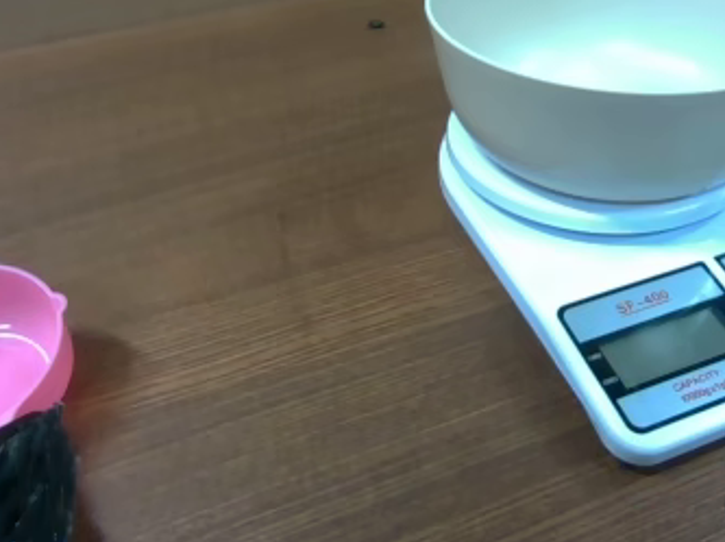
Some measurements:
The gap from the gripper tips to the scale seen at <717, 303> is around 0.209 m.
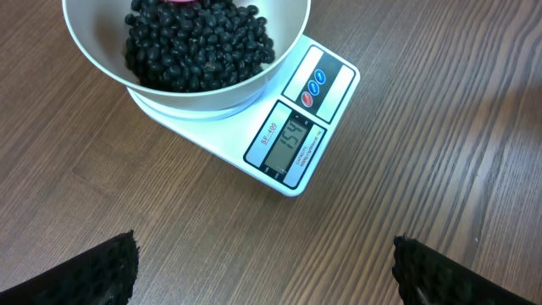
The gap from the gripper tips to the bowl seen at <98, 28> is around 0.209 m.
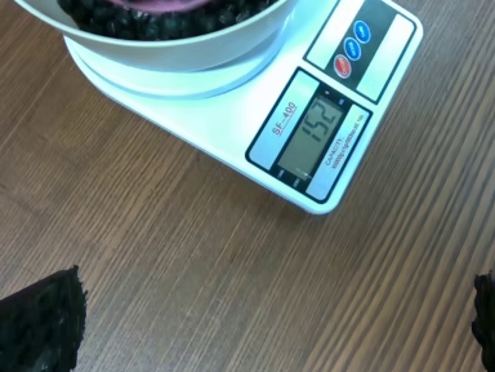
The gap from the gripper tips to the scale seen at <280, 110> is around 0.169 m.
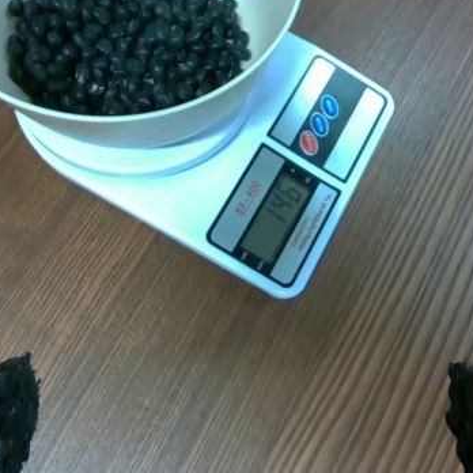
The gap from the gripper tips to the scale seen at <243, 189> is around 0.169 m.
